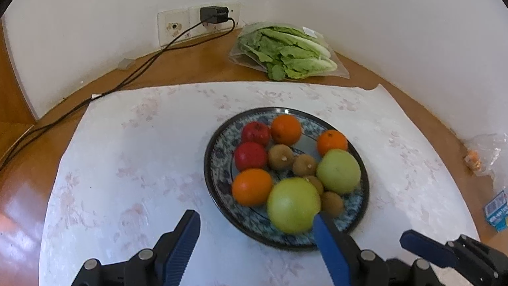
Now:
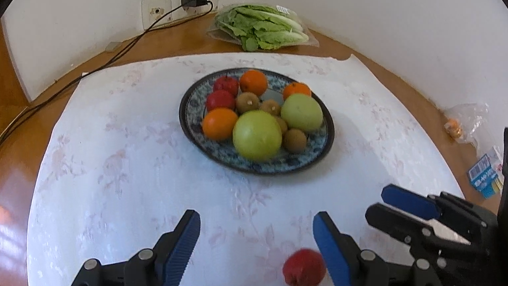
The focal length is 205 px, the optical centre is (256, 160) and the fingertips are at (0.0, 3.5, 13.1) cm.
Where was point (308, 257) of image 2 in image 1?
out of view
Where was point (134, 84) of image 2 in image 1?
[149, 117]
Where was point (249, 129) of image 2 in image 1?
[288, 202]
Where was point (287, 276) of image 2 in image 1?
out of view
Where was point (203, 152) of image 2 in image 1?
[233, 221]
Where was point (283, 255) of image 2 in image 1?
out of view
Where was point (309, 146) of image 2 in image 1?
[343, 208]
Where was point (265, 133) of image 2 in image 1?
[305, 207]
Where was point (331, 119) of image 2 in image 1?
[366, 174]
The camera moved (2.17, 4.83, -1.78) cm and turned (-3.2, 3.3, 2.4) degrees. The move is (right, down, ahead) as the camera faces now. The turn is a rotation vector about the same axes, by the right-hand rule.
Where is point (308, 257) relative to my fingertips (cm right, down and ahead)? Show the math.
In image 1: out of view, so can't triangulate
Estimated depth ≈ 12.9 cm
Right of the camera ≈ 3.6 cm
Down from the camera ≈ 6.7 cm
Offset = (right, down, depth) − fingertips = (3.6, 6.7, 12.9) − (0.0, 3.5, 13.1) = (3.6, 3.2, -0.2) cm
Between the fingers? no
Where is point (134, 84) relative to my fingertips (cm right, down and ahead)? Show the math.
In image 1: (149, 117)
Lens distortion: too large to triangulate
Estimated depth ≈ 24.9 cm
Right of the camera ≈ -18.1 cm
Down from the camera ≈ -11.4 cm
Offset = (right, down, depth) − fingertips = (-18.1, -11.4, 24.9) − (0.0, 3.5, 13.1) = (-18.1, -14.9, 11.8) cm
Between the fingers? no
